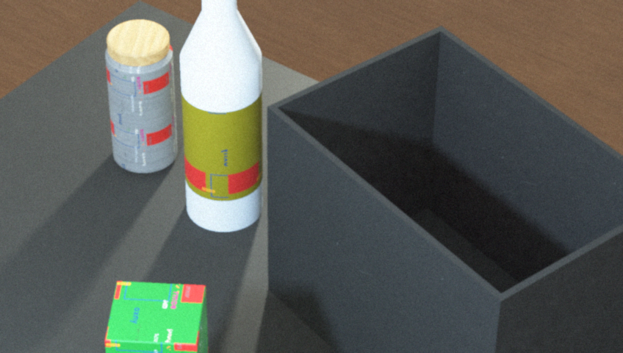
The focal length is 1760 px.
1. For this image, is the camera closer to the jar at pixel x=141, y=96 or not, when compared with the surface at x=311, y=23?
yes
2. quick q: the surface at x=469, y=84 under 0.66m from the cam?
no
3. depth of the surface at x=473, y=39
3.27m
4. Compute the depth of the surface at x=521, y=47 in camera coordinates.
3.26m
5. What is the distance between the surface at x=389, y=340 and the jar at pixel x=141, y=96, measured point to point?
0.38m
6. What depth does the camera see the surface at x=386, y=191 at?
1.70m
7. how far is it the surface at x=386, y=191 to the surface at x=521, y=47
1.61m
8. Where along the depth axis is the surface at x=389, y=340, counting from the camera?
1.52m
